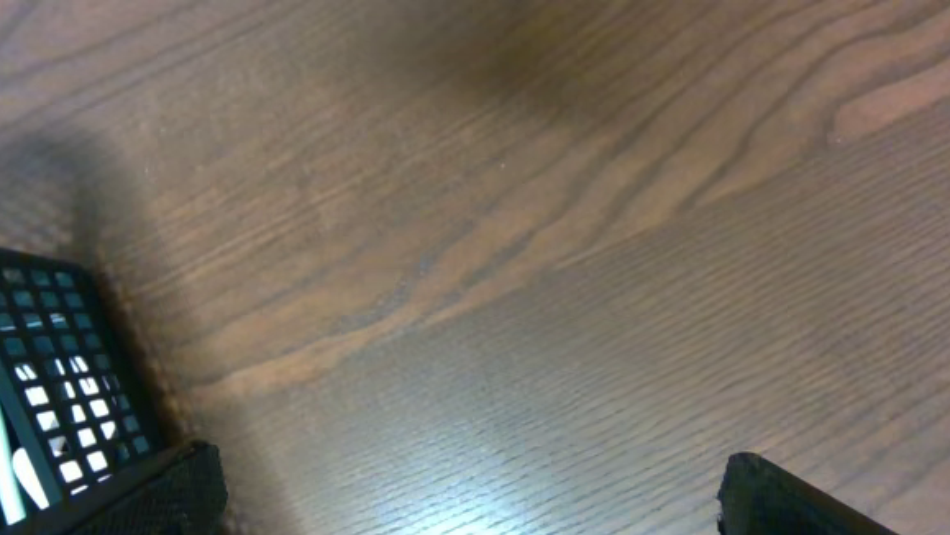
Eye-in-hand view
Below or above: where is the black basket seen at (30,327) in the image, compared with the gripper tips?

The black basket seen at (30,327) appears above the gripper tips in the image.

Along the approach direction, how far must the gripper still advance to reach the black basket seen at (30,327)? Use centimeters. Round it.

About 14 cm, forward only.

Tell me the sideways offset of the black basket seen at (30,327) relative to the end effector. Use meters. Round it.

Roughly 0.20 m to the left.

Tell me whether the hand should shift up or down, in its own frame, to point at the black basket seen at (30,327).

Move down.

